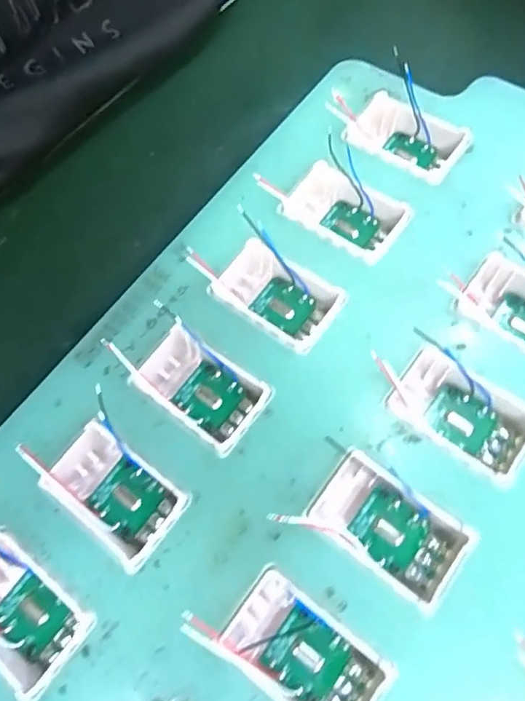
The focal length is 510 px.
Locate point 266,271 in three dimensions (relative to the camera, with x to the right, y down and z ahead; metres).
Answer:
(0.001, -0.023, 0.148)

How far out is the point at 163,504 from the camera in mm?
127

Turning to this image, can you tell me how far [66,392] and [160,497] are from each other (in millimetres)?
36

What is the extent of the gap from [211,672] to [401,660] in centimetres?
3.9

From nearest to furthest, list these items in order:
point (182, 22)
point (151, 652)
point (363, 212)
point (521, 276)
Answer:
point (151, 652)
point (521, 276)
point (363, 212)
point (182, 22)

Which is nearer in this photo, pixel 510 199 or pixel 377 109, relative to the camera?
pixel 510 199

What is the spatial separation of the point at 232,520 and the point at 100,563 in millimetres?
31

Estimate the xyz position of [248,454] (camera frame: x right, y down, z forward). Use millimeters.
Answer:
(-3, 25, 122)

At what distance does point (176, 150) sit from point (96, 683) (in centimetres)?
17.6

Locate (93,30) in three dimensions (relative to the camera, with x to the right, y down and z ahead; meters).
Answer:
(-0.064, -0.121, 0.195)

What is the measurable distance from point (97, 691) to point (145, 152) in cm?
17.7

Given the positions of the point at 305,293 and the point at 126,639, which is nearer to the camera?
the point at 126,639

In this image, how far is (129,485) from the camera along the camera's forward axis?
5.08 inches

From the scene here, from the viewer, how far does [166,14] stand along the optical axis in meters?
0.208

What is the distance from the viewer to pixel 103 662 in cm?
10.7

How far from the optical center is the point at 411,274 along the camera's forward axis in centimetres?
13.7

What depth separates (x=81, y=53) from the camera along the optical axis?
0.195 m

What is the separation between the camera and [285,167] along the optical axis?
0.154 metres

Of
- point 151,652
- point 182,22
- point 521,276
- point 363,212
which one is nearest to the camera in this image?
point 151,652

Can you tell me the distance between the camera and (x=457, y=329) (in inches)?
5.06

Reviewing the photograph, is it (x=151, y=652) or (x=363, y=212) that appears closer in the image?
(x=151, y=652)

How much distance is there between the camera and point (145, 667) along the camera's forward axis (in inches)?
4.17

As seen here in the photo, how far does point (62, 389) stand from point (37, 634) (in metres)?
0.057
